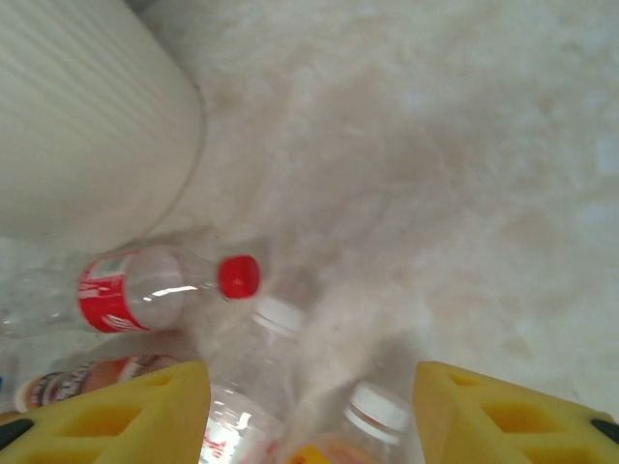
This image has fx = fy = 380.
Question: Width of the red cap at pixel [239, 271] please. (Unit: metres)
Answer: About 0.028 metres.

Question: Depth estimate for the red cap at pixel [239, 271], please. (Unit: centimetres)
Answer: About 25.0 centimetres.

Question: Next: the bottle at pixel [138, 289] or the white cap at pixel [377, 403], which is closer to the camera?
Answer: The white cap.

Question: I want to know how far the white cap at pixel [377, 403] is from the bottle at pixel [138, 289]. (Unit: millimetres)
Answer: About 174 millimetres.

